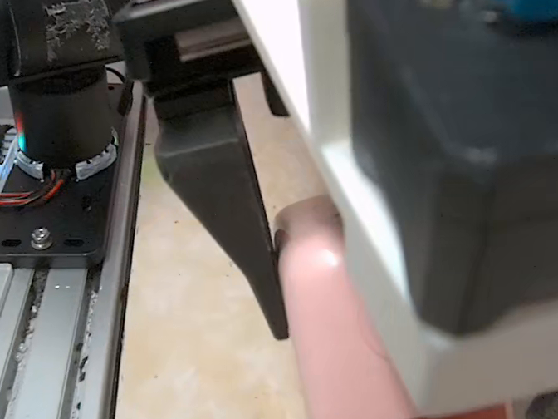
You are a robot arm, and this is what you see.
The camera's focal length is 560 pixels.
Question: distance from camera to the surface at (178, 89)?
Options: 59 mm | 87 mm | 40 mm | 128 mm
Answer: 128 mm

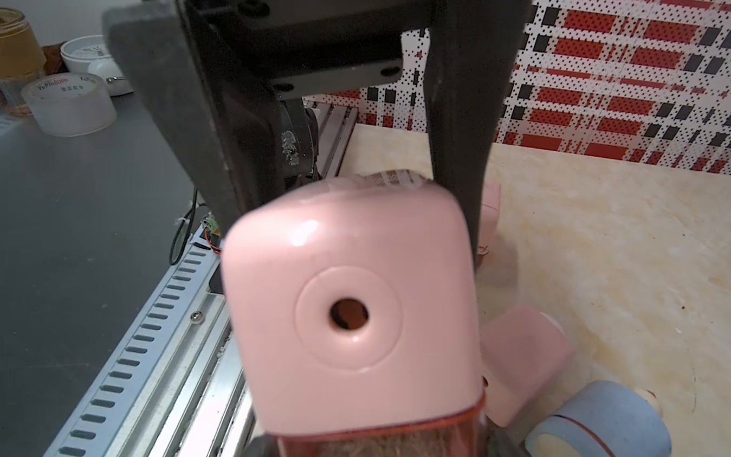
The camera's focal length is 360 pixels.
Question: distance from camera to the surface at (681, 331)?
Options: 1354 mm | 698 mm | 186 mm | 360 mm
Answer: 360 mm

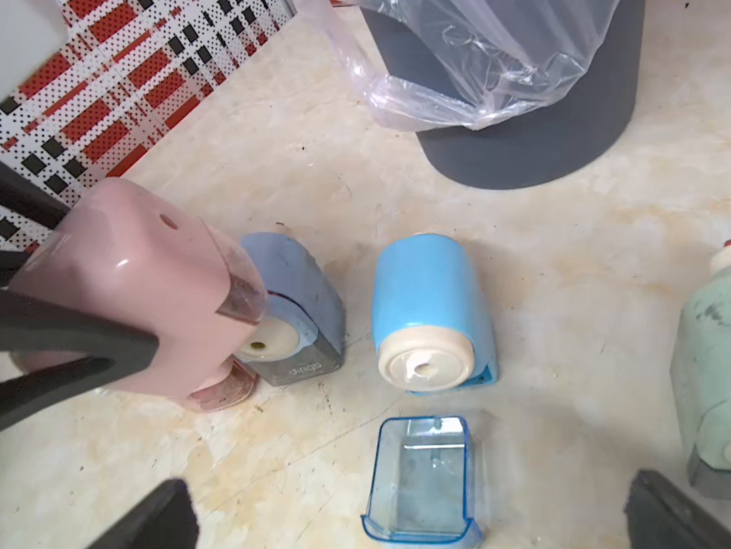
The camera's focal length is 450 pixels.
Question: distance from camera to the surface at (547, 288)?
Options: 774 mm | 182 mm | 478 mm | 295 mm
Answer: 295 mm

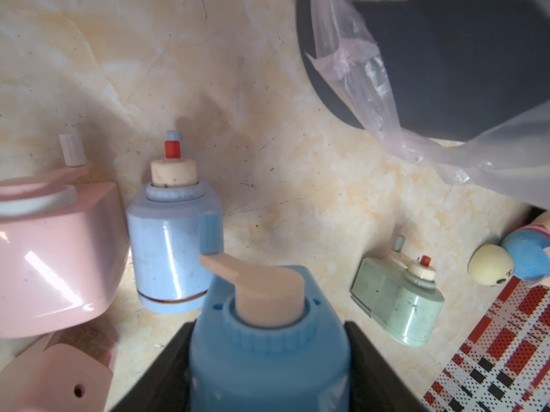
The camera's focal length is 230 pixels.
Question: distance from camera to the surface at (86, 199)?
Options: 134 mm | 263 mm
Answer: 134 mm

